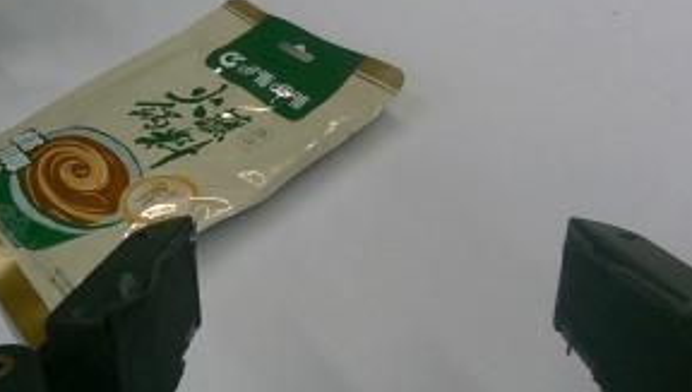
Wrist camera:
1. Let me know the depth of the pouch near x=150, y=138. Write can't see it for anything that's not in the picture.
22.3 cm
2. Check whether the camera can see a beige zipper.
no
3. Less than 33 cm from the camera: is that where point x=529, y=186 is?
yes
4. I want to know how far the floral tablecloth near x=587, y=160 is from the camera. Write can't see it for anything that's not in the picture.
can't see it
